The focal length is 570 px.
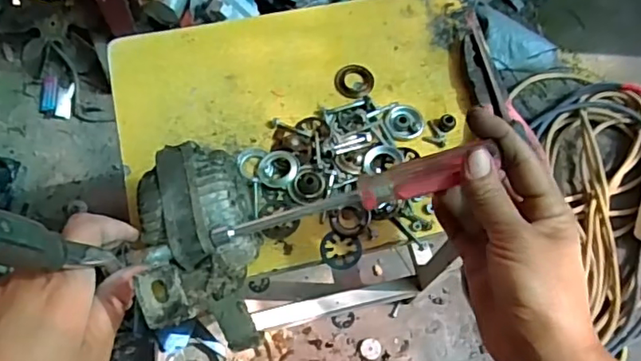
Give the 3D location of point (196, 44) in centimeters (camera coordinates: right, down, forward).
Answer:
(-10.9, -11.9, 50.1)

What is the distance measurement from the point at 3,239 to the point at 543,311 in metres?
0.253

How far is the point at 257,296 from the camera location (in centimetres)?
85.5

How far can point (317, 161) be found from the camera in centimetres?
46.0

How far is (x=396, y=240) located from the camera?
1.460 ft

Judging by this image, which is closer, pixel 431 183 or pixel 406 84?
pixel 431 183

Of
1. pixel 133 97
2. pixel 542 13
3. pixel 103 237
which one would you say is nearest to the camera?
pixel 103 237

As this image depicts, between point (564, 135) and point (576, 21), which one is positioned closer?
point (564, 135)

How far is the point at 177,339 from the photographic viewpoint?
70.3cm

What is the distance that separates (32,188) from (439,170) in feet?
2.511

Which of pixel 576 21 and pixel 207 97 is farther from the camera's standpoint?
pixel 576 21

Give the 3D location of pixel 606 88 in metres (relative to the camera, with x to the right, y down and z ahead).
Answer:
(0.502, -0.161, 0.997)

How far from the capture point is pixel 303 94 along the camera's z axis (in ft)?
1.615

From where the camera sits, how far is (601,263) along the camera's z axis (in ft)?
2.856

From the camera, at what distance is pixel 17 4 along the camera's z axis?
976mm

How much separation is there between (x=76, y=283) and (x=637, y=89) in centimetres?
99.9

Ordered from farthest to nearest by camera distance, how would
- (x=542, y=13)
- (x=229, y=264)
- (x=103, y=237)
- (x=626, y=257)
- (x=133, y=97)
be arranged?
(x=542, y=13)
(x=626, y=257)
(x=133, y=97)
(x=229, y=264)
(x=103, y=237)

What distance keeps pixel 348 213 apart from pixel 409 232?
5.1 centimetres

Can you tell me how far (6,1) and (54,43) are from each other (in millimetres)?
122

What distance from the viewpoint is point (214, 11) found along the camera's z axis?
2.913ft

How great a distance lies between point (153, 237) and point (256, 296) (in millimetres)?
518

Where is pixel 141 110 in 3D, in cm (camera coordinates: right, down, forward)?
(-14.8, -5.8, 47.1)

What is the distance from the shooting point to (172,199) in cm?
35.8
